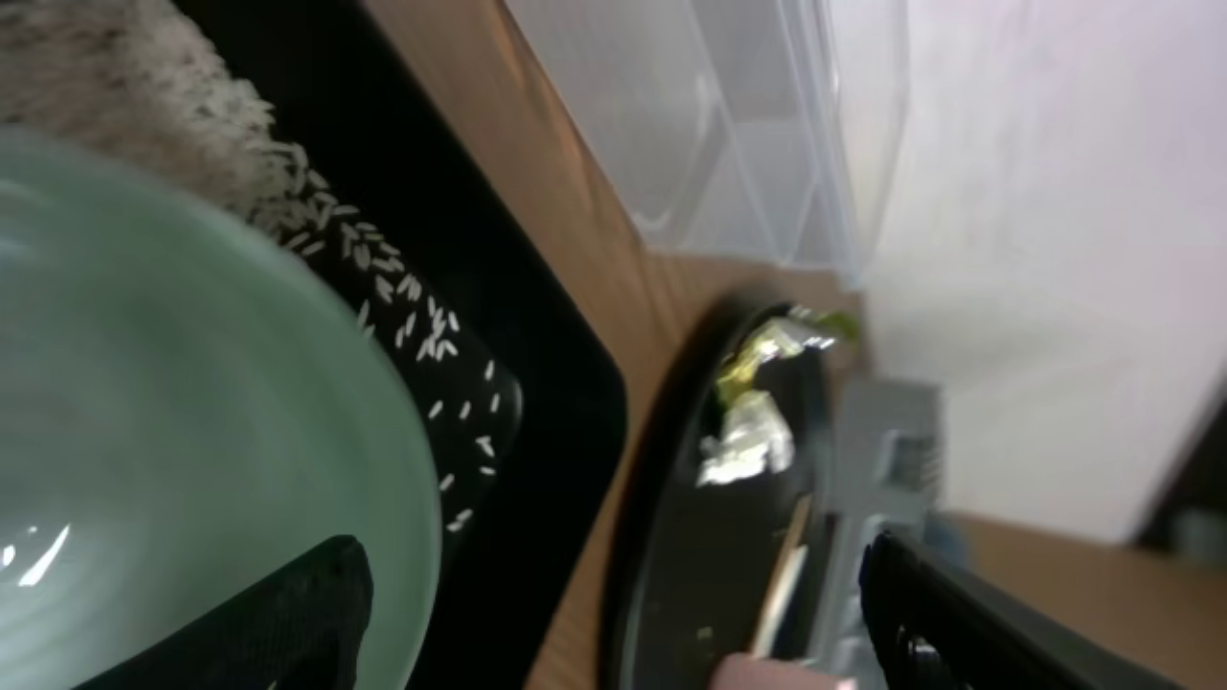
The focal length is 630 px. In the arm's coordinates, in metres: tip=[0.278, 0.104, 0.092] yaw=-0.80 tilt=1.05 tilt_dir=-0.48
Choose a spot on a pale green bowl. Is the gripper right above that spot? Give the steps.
Pale green bowl: pixel (215, 439)
Where the gripper would land: (264, 450)
Offset right in the image ≈ -0.009 m
Offset up in the image ≈ 0.005 m
Image right, in the arm's axes = (cos(yaw), sin(yaw)) = (cos(-0.80), sin(-0.80)) = (0.697, -0.717)
Image up, in the arm's axes = (-sin(yaw), cos(yaw)) = (0.717, 0.697)
Move = offset right × image right + offset up × image up = -0.009 × (0.697, -0.717) + 0.005 × (0.717, 0.697) = (-0.003, 0.010) m
Goal = tip + move = (0.278, 0.104) + (-0.003, 0.010) = (0.275, 0.114) m
Distance to move = √((-0.003)² + 0.010²) = 0.010 m
Lined up (within 0.02 m)? 0.010 < 0.02, so yes
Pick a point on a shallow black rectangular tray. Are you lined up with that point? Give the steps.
Shallow black rectangular tray: pixel (303, 46)
Where the gripper would land: (264, 450)
Offset right in the image ≈ 0.008 m
Offset up in the image ≈ 0.087 m
Image right, in the arm's axes = (cos(yaw), sin(yaw)) = (cos(-0.80), sin(-0.80)) = (0.697, -0.717)
Image up, in the arm's axes = (-sin(yaw), cos(yaw)) = (0.717, 0.697)
Move = offset right × image right + offset up × image up = 0.008 × (0.697, -0.717) + 0.087 × (0.717, 0.697) = (0.068, 0.055) m
Goal = tip + move = (0.278, 0.104) + (0.068, 0.055) = (0.346, 0.159) m
Distance to move = √(0.068² + 0.055²) = 0.087 m
Lined up (within 0.02 m)? 0.087 ≥ 0.02, so no
